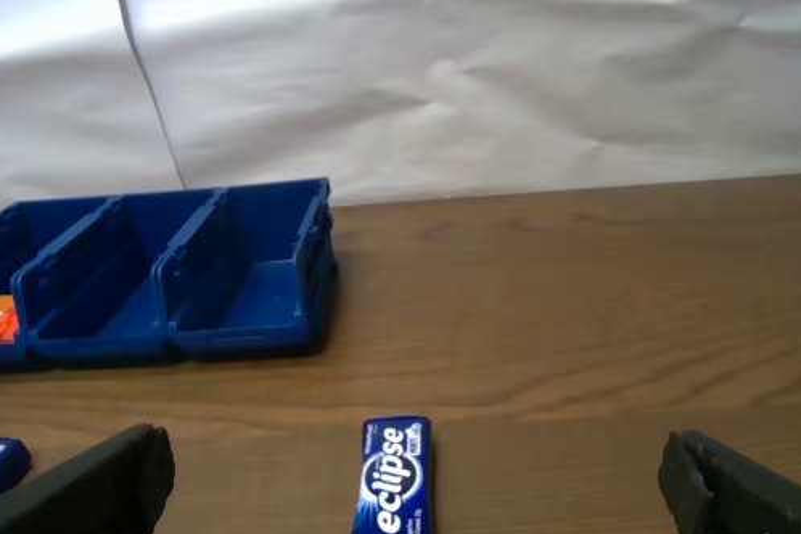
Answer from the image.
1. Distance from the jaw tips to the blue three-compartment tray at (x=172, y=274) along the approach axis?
9.5 in.
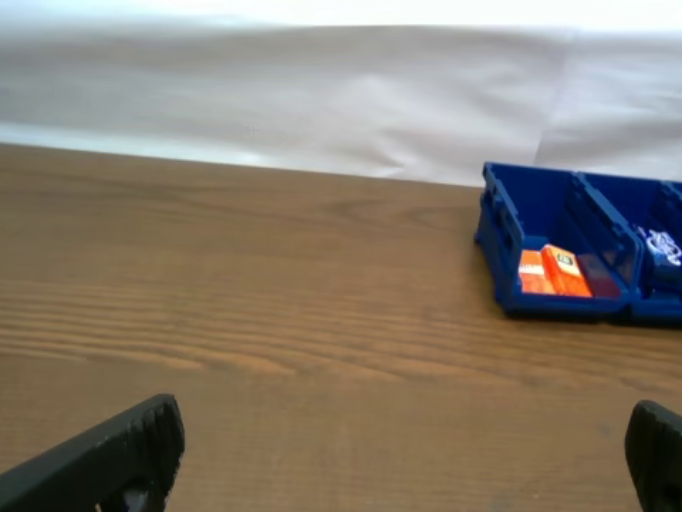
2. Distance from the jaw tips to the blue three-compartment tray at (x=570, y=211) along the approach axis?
14.7 in.
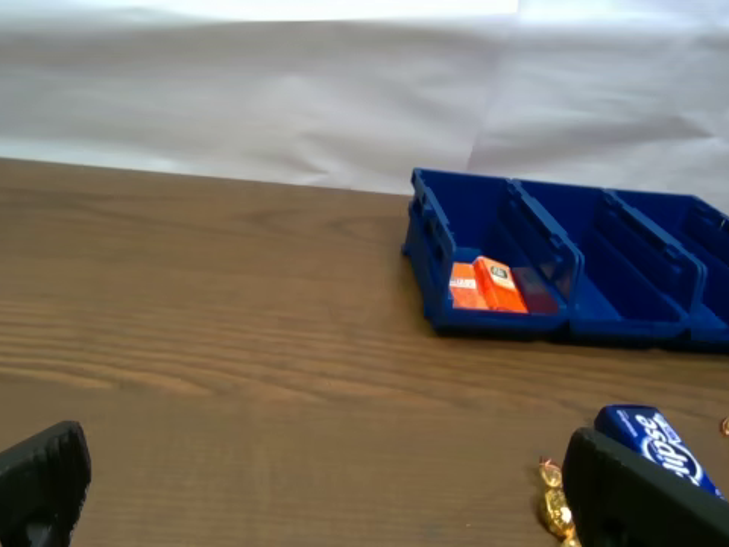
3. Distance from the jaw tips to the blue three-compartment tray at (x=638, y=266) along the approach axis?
13.0 in.
